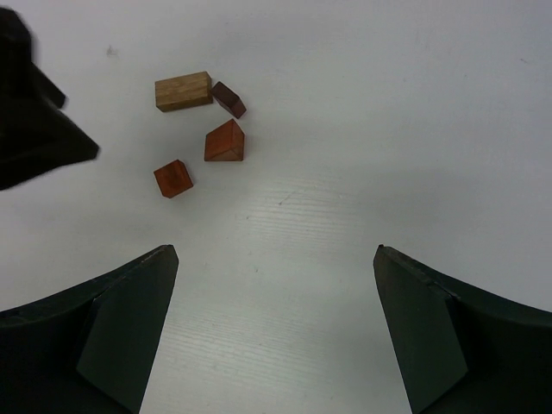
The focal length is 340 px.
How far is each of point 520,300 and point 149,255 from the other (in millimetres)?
307

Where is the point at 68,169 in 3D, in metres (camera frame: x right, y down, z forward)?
(-0.230, -0.041, 0.379)

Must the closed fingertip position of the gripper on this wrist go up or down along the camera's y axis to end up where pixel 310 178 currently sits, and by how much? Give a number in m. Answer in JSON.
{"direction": "up", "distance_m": 0.048}

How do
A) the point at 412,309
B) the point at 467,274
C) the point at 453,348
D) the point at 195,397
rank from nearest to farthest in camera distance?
the point at 453,348 < the point at 412,309 < the point at 467,274 < the point at 195,397

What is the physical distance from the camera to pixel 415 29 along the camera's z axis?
0.338 m

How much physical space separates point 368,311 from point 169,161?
0.812ft

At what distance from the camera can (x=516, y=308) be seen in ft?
0.254

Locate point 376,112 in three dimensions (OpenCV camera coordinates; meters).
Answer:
(0.101, -0.091, 0.331)

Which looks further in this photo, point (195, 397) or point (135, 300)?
point (195, 397)

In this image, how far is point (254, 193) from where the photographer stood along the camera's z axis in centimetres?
33.8

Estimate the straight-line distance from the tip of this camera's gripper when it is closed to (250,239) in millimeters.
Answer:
185

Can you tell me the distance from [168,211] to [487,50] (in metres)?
0.351

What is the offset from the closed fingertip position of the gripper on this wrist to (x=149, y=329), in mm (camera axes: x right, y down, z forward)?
(-43, 23, -31)

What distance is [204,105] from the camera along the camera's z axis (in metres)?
0.363

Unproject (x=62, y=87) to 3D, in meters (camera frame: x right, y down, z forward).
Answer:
(-0.249, -0.140, 0.398)

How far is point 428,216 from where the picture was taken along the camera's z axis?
1.009 feet

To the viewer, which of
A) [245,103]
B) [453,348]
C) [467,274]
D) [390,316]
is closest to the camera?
[453,348]

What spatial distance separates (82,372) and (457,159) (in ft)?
1.073

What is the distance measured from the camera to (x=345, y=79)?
1.120 feet

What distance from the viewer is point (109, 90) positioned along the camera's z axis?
386 mm

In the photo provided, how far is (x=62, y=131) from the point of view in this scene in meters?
0.211

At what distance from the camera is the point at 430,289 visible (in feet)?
0.303

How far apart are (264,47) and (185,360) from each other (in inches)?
12.94

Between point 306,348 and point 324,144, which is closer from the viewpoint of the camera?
point 306,348

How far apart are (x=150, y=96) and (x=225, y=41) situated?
0.336 feet

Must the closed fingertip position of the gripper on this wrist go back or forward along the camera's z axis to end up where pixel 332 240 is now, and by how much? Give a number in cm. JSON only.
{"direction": "forward", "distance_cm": 17.0}

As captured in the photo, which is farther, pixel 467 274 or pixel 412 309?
pixel 467 274
